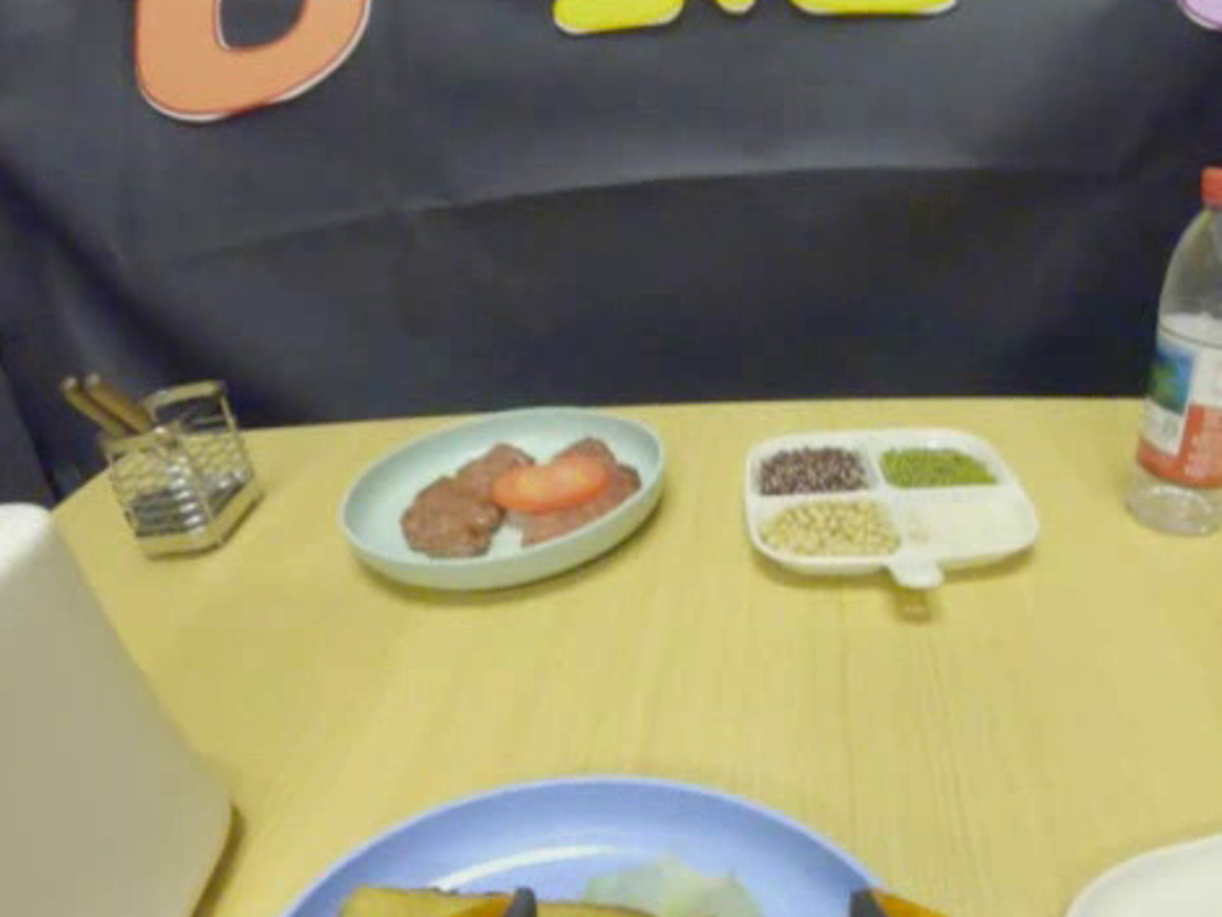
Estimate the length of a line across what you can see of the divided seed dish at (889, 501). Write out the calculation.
Real size ≈ 16.6 cm
Edge pixels: (743, 509), (1035, 509)
Apparent size = 1035 − 743 = 292 px
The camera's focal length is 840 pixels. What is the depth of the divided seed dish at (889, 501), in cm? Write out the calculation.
Depth = focal length × real size / apparent size = 840 × 16.6 / 292 = 47.8 cm
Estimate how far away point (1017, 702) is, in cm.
33.0
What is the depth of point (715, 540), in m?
0.475
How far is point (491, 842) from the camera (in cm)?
25.7
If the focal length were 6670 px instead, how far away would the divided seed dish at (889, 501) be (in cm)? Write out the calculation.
Depth = focal length × real size / apparent size = 6670 × 16.6 / 292 = 379.2 cm
